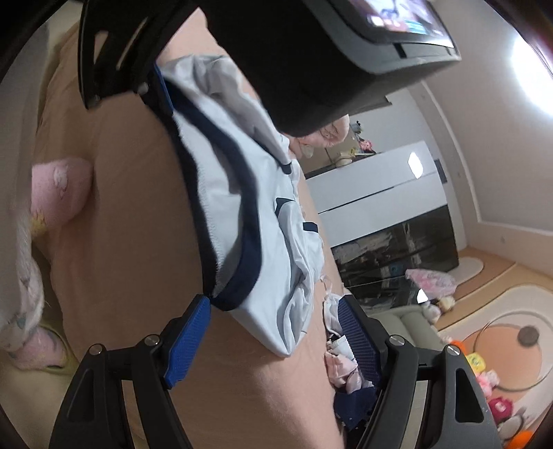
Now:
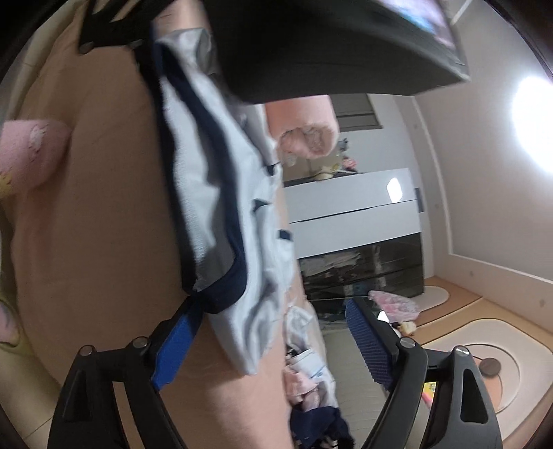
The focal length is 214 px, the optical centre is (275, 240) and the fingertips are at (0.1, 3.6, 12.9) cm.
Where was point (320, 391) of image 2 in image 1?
[360, 372]
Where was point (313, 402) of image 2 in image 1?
[355, 383]
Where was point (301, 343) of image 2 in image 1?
[339, 328]
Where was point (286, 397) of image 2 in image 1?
[328, 380]
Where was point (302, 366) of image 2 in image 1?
[342, 350]
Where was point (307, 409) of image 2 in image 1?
[350, 391]
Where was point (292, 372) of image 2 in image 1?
[333, 355]
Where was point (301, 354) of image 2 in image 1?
[341, 338]
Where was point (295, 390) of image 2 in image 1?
[336, 373]
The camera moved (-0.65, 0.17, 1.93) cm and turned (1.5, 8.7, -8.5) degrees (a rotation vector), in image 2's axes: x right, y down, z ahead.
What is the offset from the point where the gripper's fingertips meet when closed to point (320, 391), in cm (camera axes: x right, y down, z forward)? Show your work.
In image 1: (360, 372)
Lens distortion: too large to triangulate
Depth: about 25.8 cm
Right of the camera: about 6.7 cm
Down from the camera: about 22.6 cm
Offset = (right, down, depth) - fingertips = (6.7, 22.6, 25.8) - (0.1, 3.6, 12.9) = (6.6, 19.0, 12.9) cm
Between the fingers? no
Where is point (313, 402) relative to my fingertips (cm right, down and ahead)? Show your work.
In image 1: (355, 383)
Lens distortion: too large to triangulate
Depth: about 22.7 cm
Right of the camera: about 5.1 cm
Down from the camera: about 22.1 cm
Offset = (right, down, depth) - fingertips = (5.1, 22.1, 22.7) - (0.1, 3.6, 12.9) = (5.0, 18.5, 9.8) cm
Between the fingers? no
